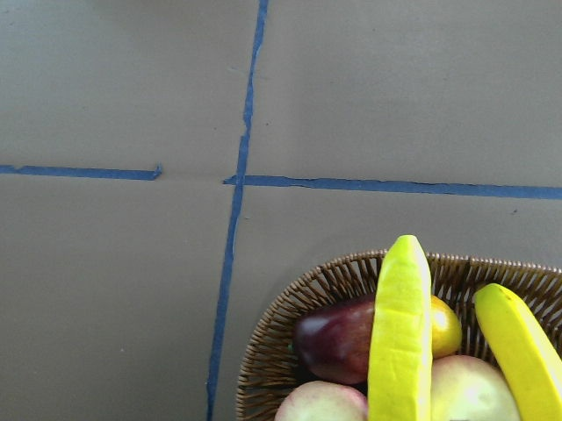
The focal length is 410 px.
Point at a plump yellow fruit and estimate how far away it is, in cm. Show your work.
Location: (399, 392)
Opposite edges: (372, 328), (430, 328)
Apparent size = 430 - 372 = 58 px
Physical size ≈ 3.5 cm
Distance from the camera = focal length × physical size / apparent size = 410 × 3.5 / 58 = 24.7 cm
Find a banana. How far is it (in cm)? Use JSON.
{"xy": [523, 351], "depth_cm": 25.1}
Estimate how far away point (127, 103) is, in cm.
44.1
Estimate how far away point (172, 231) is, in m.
0.401
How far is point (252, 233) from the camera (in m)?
0.383
